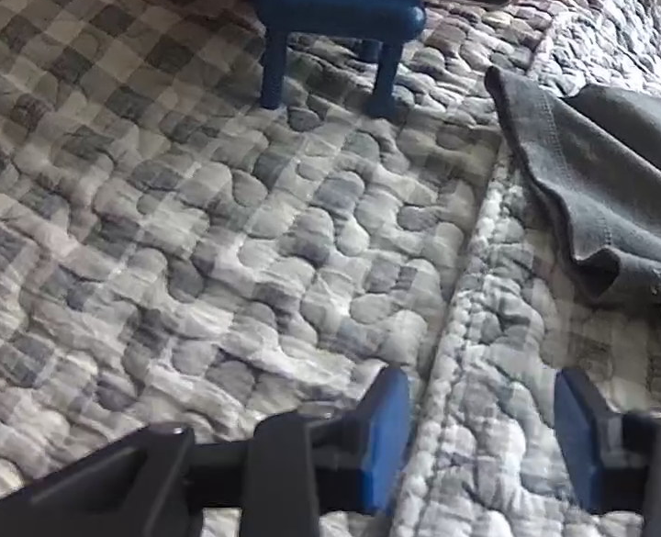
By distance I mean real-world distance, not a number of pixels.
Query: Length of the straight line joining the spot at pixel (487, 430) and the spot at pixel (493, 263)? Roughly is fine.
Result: 0.07 m.
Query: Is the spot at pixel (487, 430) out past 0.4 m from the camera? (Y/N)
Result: N.
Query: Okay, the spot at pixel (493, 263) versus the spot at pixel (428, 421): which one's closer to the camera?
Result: The spot at pixel (428, 421).
